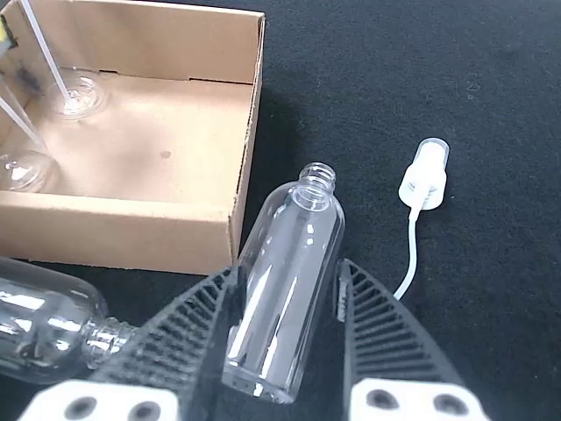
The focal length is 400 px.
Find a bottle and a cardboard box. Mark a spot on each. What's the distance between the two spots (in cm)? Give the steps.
Bottle: at (289, 253), depth ≈ 16.9 cm
Cardboard box: at (149, 193), depth ≈ 22.5 cm
Offset in the image plane ≈ 8.2 cm
Depth offset = 22.5 - 16.9 = 5.6 cm
Distance = √(offset in the image plane² + depth offset²) = √(8.2² + 5.6²) = 9.9 cm
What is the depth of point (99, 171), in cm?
23.2
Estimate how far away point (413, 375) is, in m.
0.087
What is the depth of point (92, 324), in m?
0.148
